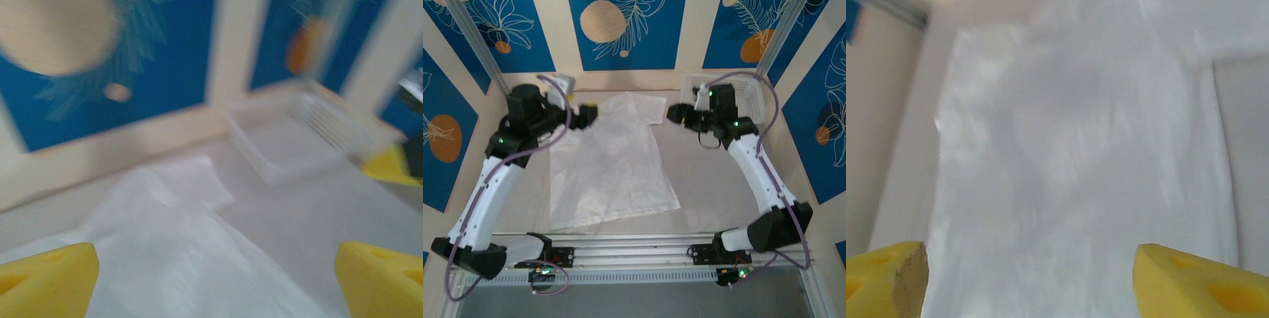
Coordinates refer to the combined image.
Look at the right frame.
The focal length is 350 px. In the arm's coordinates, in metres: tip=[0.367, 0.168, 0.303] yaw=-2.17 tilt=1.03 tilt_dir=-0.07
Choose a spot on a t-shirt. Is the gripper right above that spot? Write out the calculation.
T-shirt: at (1081, 143)
Where the gripper would land: (1244, 264)
Error right in the image: about -0.156 m
Error up in the image: about 0.145 m
Image right, in the arm's axes = (cos(yaw), sin(yaw)) = (cos(-2.17), sin(-2.17)) = (-0.564, -0.826)
Image up, in the arm's axes = (-sin(yaw), cos(yaw)) = (0.826, -0.564)
Move = error right * image right + error up * image up = -0.156 * (-0.564, -0.826) + 0.145 * (0.826, -0.564) = (0.208, 0.047) m
New position = tip + move = (0.367, 0.168) + (0.208, 0.047) = (0.575, 0.215) m
Distance to move = sqrt(0.208^2 + 0.047^2) = 0.213 m
Lined up (within 0.02 m)? 0.213 >= 0.02, so no
